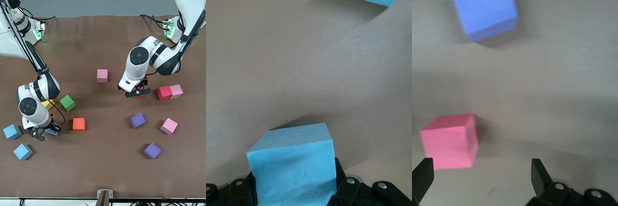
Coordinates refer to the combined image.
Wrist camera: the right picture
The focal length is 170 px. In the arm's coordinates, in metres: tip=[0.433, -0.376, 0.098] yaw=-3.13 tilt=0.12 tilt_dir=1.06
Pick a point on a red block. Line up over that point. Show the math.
Red block: at (450, 142)
Where the gripper would land: (490, 130)
Error right in the picture ≈ -0.047 m
Error up in the picture ≈ 0.005 m (measured in the arm's xy plane; from this camera angle, the point appears below the landing spot)
Picture right, in the arm's axes = (cos(yaw), sin(yaw)) = (cos(-3.13), sin(-3.13)) = (-1.000, -0.012)
Picture up, in the arm's axes = (-sin(yaw), cos(yaw)) = (0.012, -1.000)
Move = error right · picture right + error up · picture up = -0.047 · (-1.000, -0.012) + 0.005 · (0.012, -1.000) = (0.047, -0.004) m
New position = tip + move = (0.433, -0.376) + (0.047, -0.004) = (0.480, -0.380) m
Distance to move = √(0.047² + (-0.004)²) = 0.047 m
Lined up before the move (within 0.02 m)? 0.047 ≥ 0.02, so no
